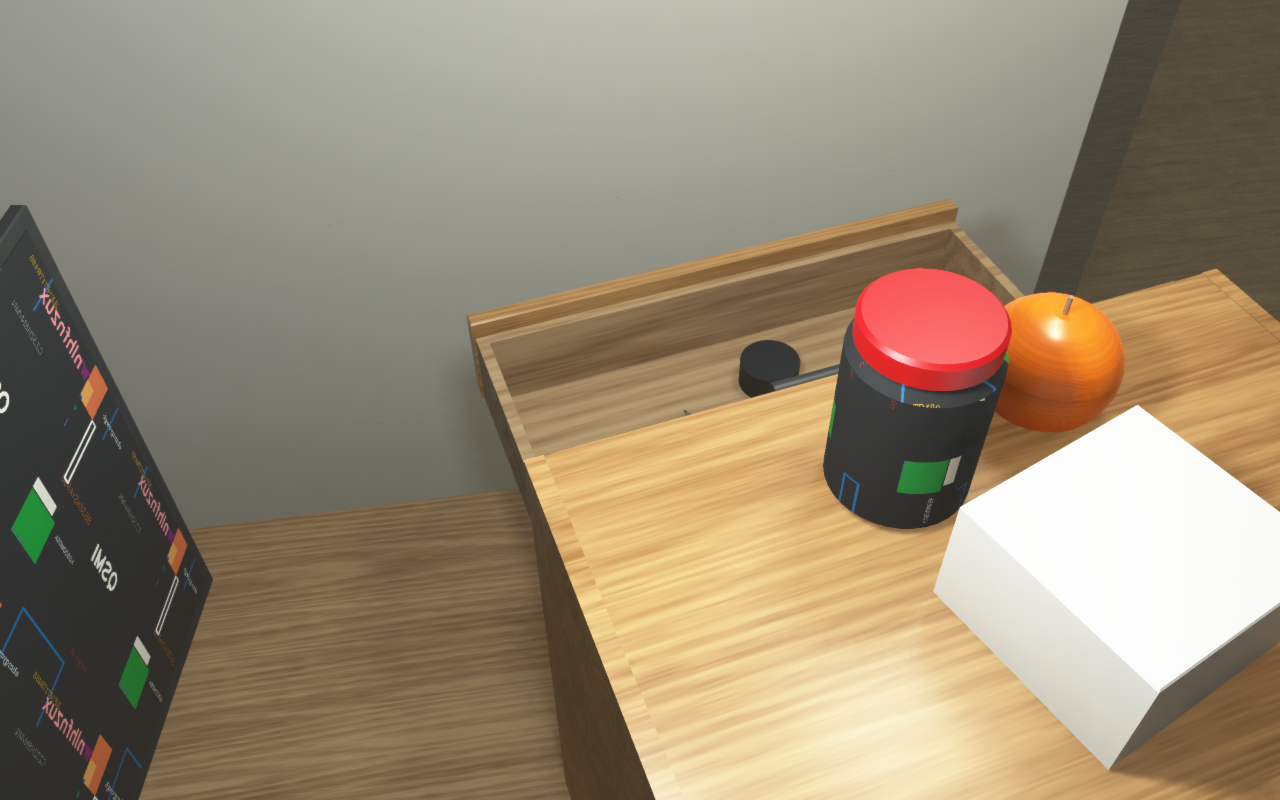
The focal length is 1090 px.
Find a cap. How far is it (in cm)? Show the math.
Position in the image: (766, 366)
Edge pixels: (739, 380), (792, 349)
Span in the image = √((792 - 739)² + (380 - 349)²) = 61 px
True span ≈ 4.7 cm
Depth = focal length × true span / span in the image = 1090 × 4.7 / 61 = 84.0 cm
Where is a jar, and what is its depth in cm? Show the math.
Position in the image: (915, 396)
Edge pixels: (871, 521), (951, 273)
Span in the image = √((951 - 871)² + (521 - 273)²) = 261 px
True span ≈ 11.6 cm
Depth = focal length × true span / span in the image = 1090 × 11.6 / 261 = 48.4 cm
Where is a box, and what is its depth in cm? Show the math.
Position in the image: (1118, 580)
Edge pixels: (1026, 470), (1230, 678)
Span in the image = √((1230 - 1026)² + (678 - 470)²) = 291 px
True span ≈ 11.1 cm
Depth = focal length × true span / span in the image = 1090 × 11.1 / 291 = 41.6 cm
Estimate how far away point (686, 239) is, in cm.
118.8
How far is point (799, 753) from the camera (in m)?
0.43
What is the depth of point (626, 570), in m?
0.49
